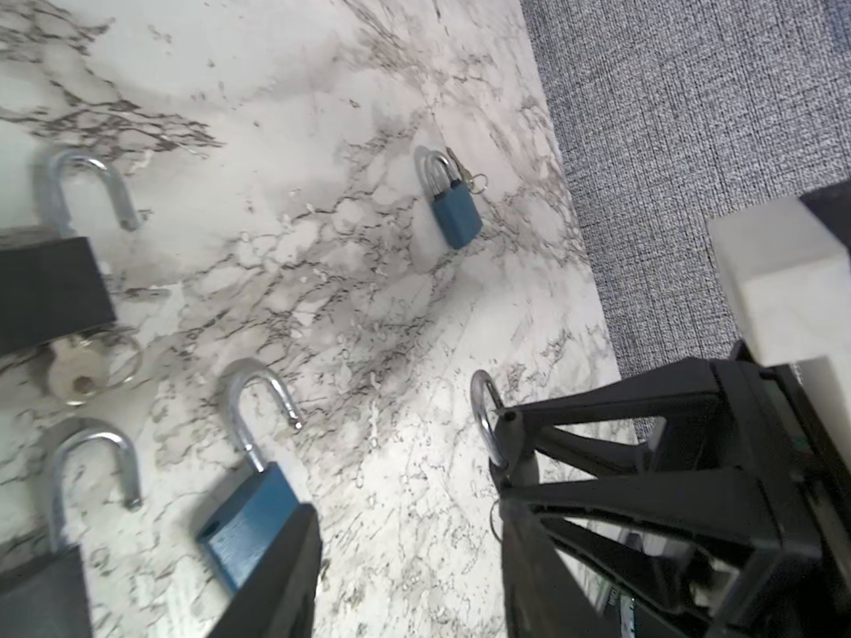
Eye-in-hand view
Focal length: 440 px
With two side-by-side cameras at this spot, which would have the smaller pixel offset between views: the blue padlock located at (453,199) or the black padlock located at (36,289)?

the blue padlock

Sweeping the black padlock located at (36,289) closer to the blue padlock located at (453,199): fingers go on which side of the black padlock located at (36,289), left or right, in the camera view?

left

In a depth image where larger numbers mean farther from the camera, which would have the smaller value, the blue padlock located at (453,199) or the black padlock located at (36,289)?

the black padlock

